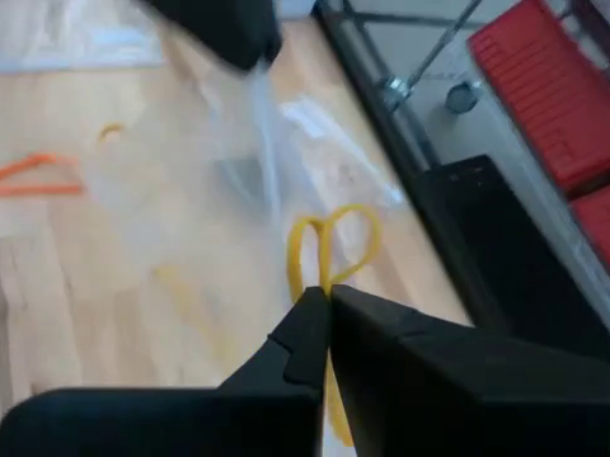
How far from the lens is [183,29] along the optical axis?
0.323 ft

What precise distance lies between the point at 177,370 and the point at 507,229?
60.7 cm

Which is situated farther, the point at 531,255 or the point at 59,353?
the point at 531,255

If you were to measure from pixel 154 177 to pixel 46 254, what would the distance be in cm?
9.9

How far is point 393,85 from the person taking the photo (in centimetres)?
152.4

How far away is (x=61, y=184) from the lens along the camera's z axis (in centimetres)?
29.5

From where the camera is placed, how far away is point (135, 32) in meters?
0.387

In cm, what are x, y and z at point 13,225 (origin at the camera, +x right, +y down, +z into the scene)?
(-20.0, -0.2, 27.0)

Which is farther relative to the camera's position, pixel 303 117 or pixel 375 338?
pixel 303 117

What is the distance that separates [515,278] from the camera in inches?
25.70

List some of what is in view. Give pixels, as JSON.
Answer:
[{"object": "yellow band", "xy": [329, 251]}]

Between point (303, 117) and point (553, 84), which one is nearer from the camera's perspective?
point (303, 117)

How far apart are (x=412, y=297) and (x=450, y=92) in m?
1.653

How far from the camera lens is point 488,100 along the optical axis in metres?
1.280

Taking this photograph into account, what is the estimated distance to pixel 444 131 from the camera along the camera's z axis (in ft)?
5.635

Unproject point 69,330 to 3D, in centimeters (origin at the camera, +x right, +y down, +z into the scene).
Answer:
(-15.2, 6.6, 25.6)

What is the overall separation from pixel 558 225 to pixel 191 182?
1093 millimetres

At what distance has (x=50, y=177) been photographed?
29.5 centimetres
